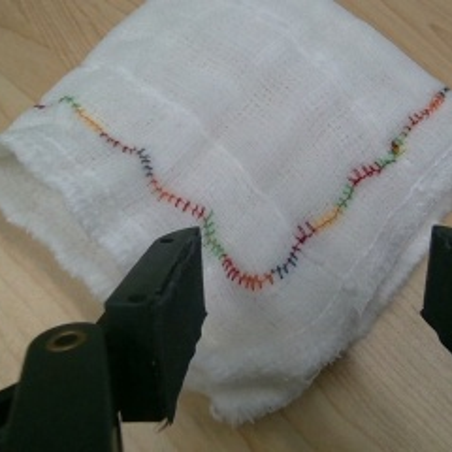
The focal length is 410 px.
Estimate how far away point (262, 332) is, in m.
0.129
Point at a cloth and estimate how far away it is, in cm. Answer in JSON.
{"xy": [245, 121], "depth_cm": 15.6}
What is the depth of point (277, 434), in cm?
12.3
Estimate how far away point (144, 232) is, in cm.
13.3
